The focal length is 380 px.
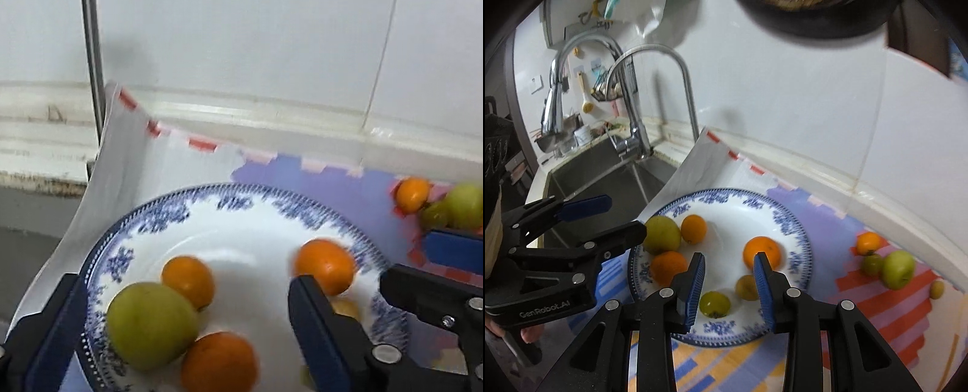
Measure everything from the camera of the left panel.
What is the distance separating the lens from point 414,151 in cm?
34.8

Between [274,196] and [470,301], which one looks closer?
[470,301]

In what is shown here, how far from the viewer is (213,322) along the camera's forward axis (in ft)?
0.747

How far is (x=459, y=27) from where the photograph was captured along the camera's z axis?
275mm

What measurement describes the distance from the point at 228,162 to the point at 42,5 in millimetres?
230

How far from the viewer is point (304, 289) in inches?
4.38

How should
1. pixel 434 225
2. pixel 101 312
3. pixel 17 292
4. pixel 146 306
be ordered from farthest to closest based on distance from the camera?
1. pixel 17 292
2. pixel 434 225
3. pixel 101 312
4. pixel 146 306

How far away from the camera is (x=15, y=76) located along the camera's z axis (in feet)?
1.058

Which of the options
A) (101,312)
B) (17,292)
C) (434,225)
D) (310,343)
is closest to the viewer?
(310,343)

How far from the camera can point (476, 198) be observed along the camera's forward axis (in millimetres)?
299

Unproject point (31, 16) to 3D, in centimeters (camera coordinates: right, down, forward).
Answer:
(-19.2, -17.1, 28.2)

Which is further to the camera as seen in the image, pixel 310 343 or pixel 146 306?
pixel 146 306

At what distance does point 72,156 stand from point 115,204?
0.115m

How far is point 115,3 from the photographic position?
10.98 inches

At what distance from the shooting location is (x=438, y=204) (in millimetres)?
311

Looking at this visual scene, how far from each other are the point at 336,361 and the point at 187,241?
0.663 feet

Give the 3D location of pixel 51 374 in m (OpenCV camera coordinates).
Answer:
(-0.044, 0.044, 0.074)

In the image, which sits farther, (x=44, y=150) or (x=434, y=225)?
(x=44, y=150)

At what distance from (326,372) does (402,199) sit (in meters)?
0.279

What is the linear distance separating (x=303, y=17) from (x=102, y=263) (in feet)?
0.816

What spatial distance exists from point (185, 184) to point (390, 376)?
260 mm

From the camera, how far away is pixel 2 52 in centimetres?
30.4

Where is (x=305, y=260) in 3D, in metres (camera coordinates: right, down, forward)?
(0.042, 0.042, 0.240)
